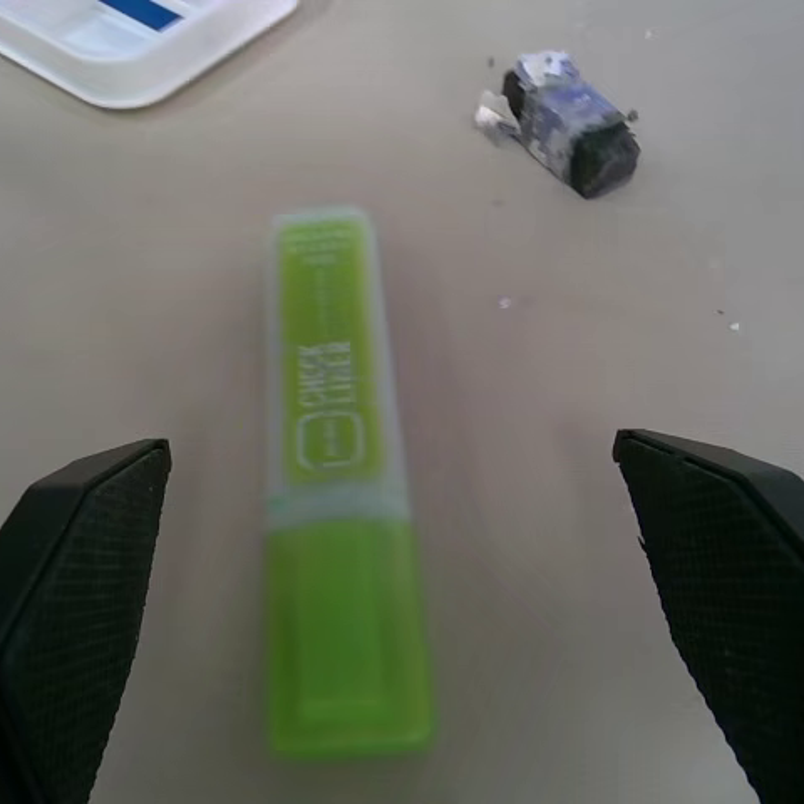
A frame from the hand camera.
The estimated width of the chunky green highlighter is 2.2 centimeters.
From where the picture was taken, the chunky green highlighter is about 10.5 centimeters away.
